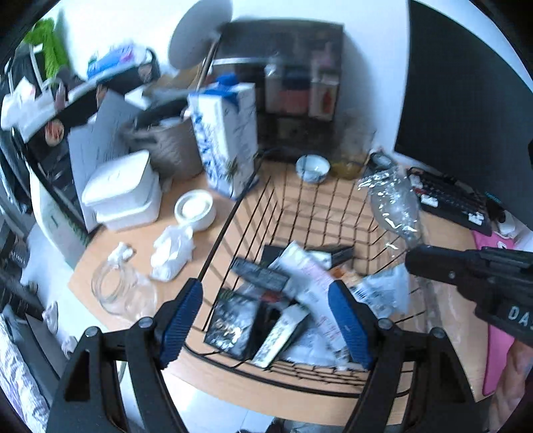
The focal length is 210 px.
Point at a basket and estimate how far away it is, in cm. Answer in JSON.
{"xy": [283, 209], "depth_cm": 36.1}
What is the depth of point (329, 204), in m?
0.366
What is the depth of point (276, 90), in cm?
31.7
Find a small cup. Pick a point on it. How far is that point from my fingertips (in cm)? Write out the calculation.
Where the fingertips would meet: at (264, 279), depth ≈ 13.1 cm
Small cup: at (311, 167), depth ≈ 38.6 cm
Forward = object depth − fingertip depth = 38.6 − 13.1 = 25.5 cm
Right of the fingertips ≈ 9.4 cm
Down from the fingertips ≈ -15.0 cm
Straight-line distance = √(forward² + right² + down²) = √(25.5² + 9.4² + (-15.0)²) = 31.0 cm
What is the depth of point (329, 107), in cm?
30.9
